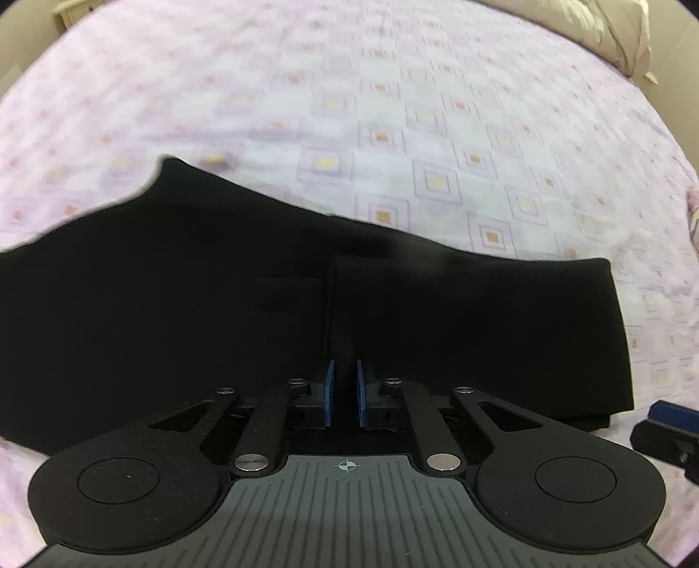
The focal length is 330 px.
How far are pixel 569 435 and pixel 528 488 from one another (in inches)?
0.92

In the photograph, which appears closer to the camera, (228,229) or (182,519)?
(182,519)

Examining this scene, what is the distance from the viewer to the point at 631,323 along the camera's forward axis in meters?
0.234

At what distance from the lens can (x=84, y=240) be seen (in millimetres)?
171

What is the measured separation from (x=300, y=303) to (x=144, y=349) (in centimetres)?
9.7

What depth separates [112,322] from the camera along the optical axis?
0.158 meters

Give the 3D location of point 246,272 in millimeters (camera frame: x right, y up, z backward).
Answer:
(-60, 12, -171)

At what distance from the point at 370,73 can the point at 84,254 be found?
1.056 feet

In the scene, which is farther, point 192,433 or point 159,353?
point 159,353

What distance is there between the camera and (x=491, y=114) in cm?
29.8

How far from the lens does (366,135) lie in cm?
25.5

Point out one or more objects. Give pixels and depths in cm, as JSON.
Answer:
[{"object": "lilac bedsheet", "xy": [393, 109], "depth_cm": 27.2}]

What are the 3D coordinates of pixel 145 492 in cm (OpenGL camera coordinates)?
(-4.1, -3.9, -4.4)

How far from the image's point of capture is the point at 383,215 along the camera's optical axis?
23.1 centimetres

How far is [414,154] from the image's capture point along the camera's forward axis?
0.255 m

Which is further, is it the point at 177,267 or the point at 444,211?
the point at 444,211

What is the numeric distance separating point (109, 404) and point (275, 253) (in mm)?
141

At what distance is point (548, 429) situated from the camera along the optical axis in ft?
0.215
